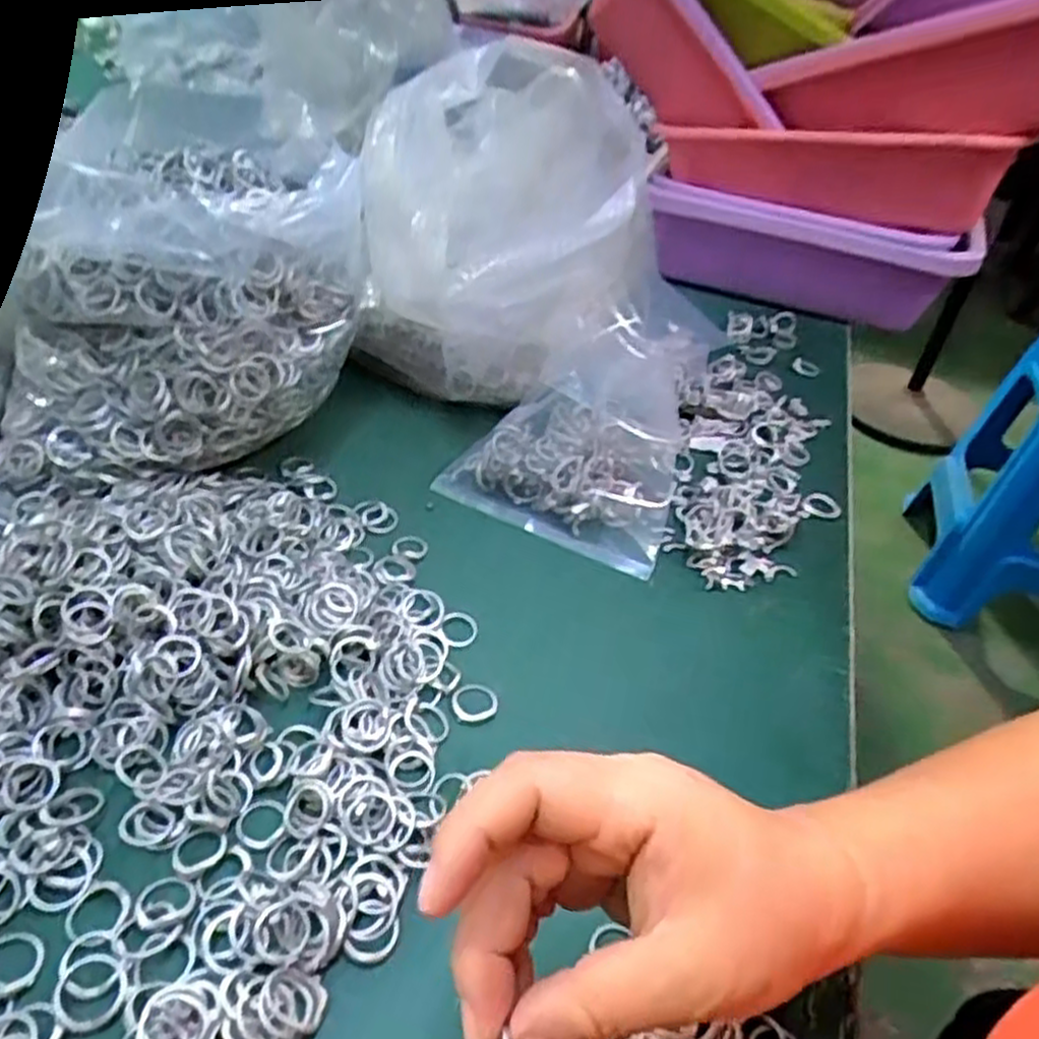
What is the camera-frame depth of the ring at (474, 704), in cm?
38.4
